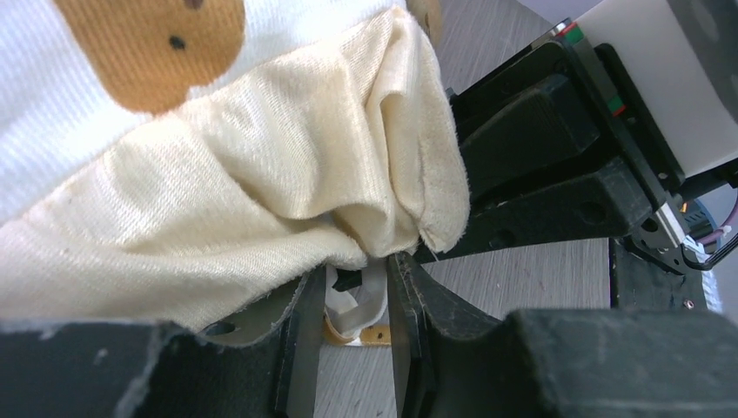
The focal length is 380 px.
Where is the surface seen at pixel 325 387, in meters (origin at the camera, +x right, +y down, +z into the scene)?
(-0.024, 0.097, 0.204)

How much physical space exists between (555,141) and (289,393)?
0.313 ft

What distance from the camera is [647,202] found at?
10.9 cm

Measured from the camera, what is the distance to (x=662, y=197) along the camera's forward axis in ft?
0.361

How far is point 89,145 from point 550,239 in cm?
12.8

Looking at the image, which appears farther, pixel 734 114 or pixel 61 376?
pixel 734 114

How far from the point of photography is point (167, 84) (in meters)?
0.076

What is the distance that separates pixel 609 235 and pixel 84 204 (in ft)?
0.432

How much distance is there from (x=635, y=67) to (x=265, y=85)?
0.340ft

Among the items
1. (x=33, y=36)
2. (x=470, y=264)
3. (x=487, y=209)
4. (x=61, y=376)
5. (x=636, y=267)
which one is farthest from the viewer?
(x=636, y=267)

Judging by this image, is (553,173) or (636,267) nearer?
(553,173)

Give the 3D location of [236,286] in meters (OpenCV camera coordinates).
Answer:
(-0.032, 0.018, 0.091)

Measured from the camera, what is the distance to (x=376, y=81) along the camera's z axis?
0.115 meters

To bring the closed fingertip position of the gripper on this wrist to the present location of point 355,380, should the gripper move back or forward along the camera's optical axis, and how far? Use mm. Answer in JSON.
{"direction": "forward", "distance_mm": 62}

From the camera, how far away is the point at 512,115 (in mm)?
113

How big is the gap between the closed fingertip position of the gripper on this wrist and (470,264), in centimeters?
15.6

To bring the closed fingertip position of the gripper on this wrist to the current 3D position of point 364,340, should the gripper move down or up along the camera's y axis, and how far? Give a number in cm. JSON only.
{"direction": "down", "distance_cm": 5.9}

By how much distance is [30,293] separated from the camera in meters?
0.060

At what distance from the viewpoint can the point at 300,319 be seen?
0.275ft

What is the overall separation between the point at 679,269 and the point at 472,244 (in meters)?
0.343

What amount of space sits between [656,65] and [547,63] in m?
0.028

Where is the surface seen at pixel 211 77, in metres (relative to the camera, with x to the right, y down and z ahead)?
(-0.034, -0.029, 0.082)

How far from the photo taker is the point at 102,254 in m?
0.067

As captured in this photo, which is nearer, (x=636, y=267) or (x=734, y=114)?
(x=734, y=114)

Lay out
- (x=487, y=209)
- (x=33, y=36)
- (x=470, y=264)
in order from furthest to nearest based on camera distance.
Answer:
(x=470, y=264), (x=487, y=209), (x=33, y=36)

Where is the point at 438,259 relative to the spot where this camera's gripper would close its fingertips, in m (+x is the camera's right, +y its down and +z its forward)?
(0.031, 0.001, 0.003)

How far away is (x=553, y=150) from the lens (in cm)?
11.0
